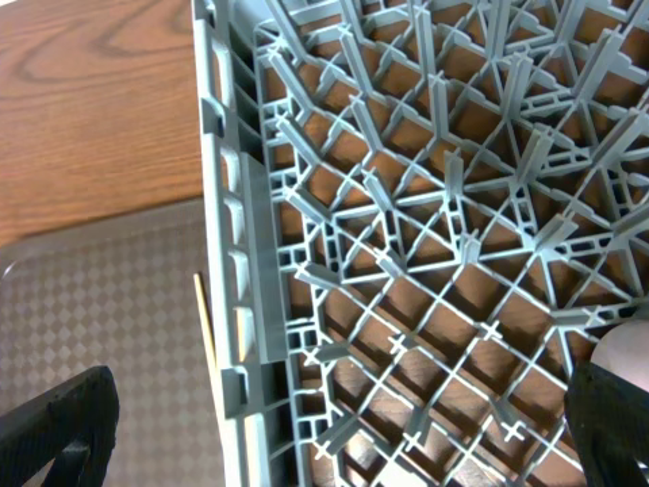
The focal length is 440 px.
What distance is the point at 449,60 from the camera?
1.190ft

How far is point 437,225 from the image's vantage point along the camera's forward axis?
33.7 cm

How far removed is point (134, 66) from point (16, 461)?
0.482 metres

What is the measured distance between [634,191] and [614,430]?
0.290m

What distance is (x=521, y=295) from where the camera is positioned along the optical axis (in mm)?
309

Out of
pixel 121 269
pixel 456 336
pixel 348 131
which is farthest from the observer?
pixel 121 269

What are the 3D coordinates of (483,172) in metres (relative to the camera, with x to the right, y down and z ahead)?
(0.123, -0.055, 0.335)

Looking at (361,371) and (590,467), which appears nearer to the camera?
(590,467)

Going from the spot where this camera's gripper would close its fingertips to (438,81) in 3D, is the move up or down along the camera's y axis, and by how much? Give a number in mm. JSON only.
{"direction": "up", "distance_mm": 136}

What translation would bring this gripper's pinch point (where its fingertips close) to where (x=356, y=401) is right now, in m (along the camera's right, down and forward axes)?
(0.021, 0.086, 0.241)

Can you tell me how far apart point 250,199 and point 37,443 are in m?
0.280

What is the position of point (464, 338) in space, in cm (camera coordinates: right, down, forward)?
(10.4, 7.1, 32.1)

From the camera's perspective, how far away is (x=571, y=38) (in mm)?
324

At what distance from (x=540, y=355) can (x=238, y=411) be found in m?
0.204

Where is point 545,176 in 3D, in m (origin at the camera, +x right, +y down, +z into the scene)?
(0.166, -0.050, 0.320)

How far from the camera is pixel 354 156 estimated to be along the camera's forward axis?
0.371 m

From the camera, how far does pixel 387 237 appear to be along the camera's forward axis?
1.121 ft

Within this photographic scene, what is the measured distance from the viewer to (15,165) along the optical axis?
0.491 m

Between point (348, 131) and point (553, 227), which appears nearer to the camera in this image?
point (553, 227)

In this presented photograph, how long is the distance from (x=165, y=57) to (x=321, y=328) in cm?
32.6

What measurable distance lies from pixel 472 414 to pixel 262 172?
0.249m

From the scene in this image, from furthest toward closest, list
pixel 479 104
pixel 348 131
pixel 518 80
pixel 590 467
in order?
1. pixel 348 131
2. pixel 479 104
3. pixel 518 80
4. pixel 590 467

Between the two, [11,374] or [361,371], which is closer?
[361,371]

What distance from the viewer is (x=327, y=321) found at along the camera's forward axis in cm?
35.3

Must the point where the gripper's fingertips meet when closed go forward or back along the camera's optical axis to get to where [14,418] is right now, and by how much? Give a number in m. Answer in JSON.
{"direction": "back", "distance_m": 0.022}

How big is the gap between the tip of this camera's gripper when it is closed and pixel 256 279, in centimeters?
23.6

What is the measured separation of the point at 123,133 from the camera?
1.498 ft
